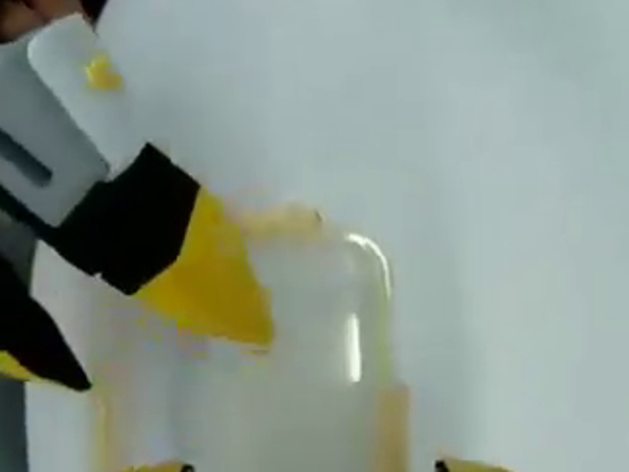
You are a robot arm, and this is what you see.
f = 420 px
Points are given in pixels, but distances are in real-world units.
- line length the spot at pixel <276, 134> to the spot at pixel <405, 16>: 5.6 in
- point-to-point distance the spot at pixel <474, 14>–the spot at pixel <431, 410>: 11.1 in
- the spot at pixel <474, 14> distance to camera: 10.8 in
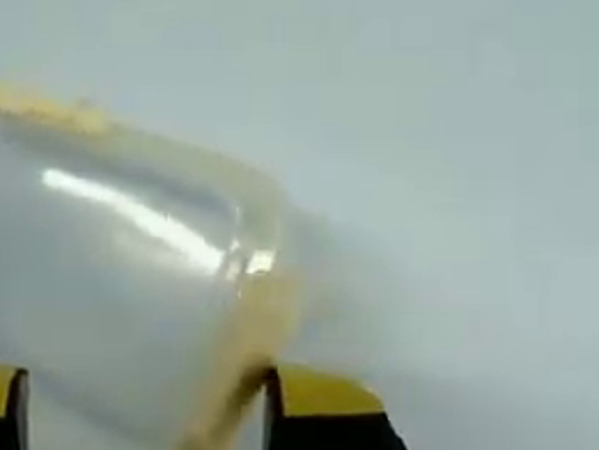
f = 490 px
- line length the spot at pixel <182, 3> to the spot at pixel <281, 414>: 7.8 in
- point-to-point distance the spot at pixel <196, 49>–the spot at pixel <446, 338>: 6.5 in
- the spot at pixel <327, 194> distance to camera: 7.6 in
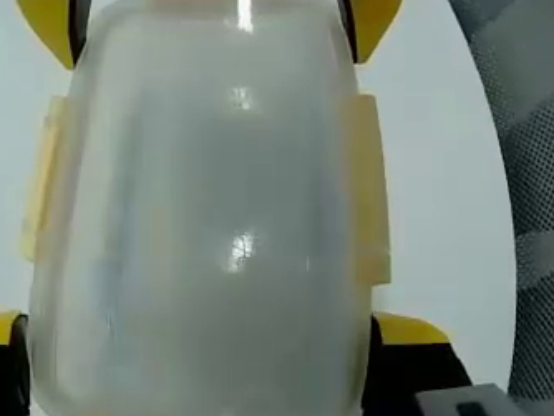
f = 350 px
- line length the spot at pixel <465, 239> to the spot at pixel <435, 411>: 5.4 in
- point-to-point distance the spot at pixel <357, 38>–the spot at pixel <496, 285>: 6.3 in
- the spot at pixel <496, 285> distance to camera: 6.9 in
